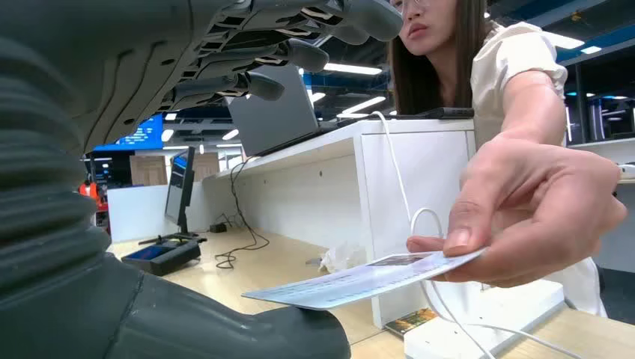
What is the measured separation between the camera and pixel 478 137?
48.1 cm
